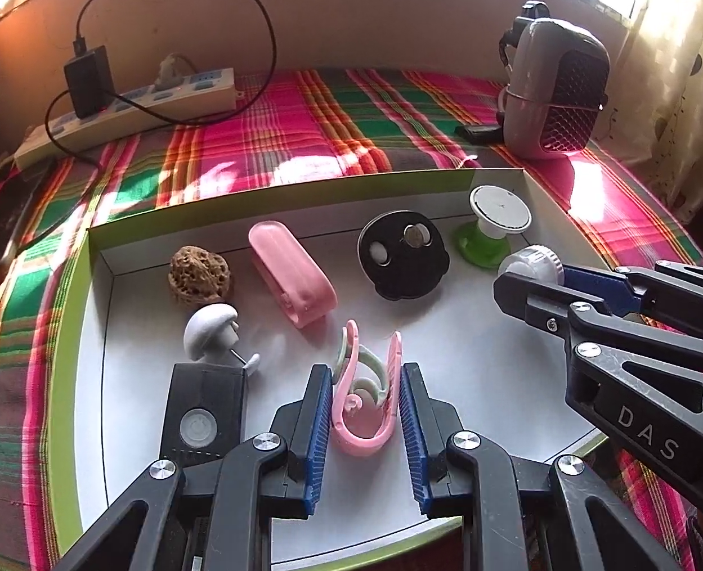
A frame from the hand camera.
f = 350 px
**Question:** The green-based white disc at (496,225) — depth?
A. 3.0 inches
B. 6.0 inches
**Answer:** B. 6.0 inches

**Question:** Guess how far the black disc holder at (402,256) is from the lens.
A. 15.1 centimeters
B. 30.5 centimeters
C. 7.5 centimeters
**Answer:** A. 15.1 centimeters

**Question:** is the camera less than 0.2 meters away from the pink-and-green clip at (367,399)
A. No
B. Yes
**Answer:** B. Yes

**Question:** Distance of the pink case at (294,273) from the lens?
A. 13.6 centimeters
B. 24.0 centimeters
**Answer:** A. 13.6 centimeters

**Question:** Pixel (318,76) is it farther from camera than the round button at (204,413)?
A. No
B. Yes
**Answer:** B. Yes

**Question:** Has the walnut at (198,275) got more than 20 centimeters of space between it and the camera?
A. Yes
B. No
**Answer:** B. No

